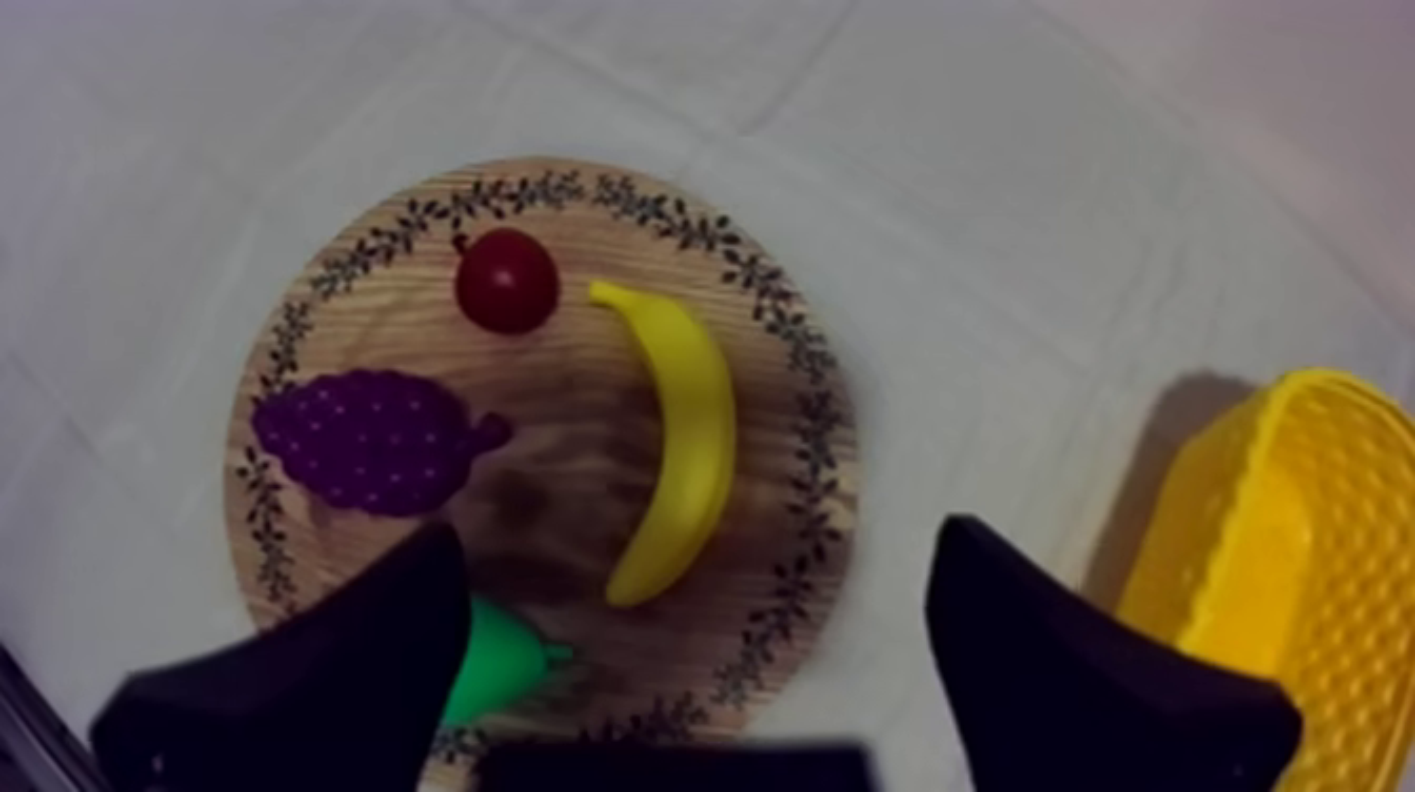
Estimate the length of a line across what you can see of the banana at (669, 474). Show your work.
Actual span ≈ 12.4 cm
Edge pixels: (659, 296), (675, 580)
Apparent span = √((675 − 659)² + (580 − 296)²) = 284 px
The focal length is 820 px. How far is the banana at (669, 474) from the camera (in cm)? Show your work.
Depth = focal length × actual span / apparent span = 820 × 12.4 / 284 = 35.8 cm
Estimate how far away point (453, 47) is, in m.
0.408
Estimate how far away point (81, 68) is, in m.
0.388
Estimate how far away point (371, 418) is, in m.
0.321
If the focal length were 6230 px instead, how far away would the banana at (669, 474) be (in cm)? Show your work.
Depth = focal length × actual span / apparent span = 6230 × 12.4 / 284 = 272.0 cm
